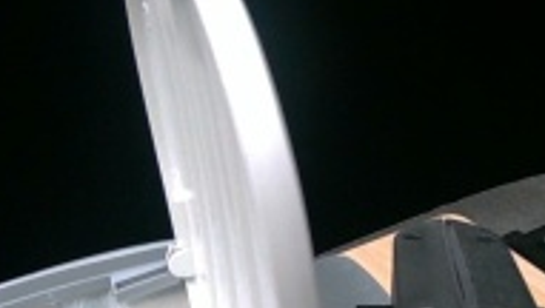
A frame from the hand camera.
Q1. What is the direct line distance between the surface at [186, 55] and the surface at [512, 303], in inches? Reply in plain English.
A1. A string stretched from the surface at [186, 55] to the surface at [512, 303] would measure 4.9 in.

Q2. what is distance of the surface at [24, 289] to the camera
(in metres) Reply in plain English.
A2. The surface at [24, 289] has a depth from the camera of 0.249 m.

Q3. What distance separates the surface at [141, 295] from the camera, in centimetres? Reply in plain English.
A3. In camera coordinates, the surface at [141, 295] has a depth of 25.5 cm.

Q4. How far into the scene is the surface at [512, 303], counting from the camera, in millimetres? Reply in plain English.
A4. The surface at [512, 303] is at a depth of 79 mm.

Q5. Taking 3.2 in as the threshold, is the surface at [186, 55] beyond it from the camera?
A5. Yes

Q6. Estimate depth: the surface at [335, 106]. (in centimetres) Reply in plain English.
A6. The estimated depth of the surface at [335, 106] from the camera is 130.4 cm.

